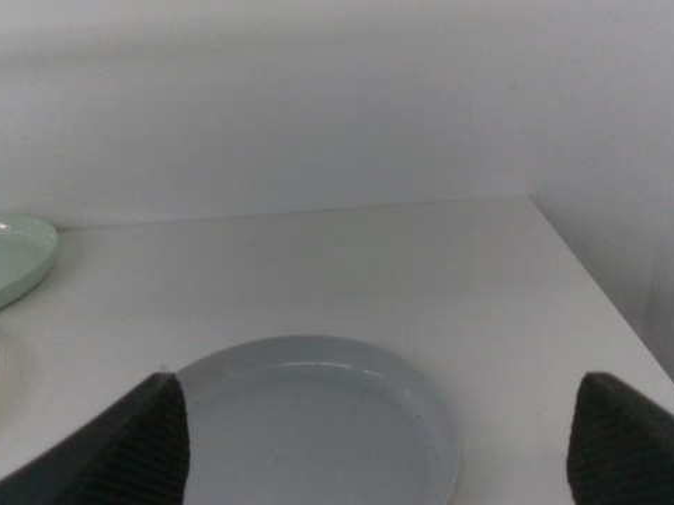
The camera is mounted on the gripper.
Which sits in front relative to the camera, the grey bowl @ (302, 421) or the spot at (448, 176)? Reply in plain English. In the depth comparison of the grey bowl @ (302, 421) and the spot at (448, 176), the closer one is the grey bowl @ (302, 421).
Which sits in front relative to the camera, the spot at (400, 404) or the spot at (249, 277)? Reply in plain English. In the depth comparison of the spot at (400, 404) and the spot at (249, 277), the closer one is the spot at (400, 404).
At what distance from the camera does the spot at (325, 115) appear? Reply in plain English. The depth at the spot at (325, 115) is 61.6 cm.
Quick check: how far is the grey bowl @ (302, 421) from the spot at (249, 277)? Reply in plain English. The real-world distance between the grey bowl @ (302, 421) and the spot at (249, 277) is approximately 19.2 cm.
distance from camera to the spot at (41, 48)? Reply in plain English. From the viewpoint of this photo, the spot at (41, 48) is 57.6 cm away.
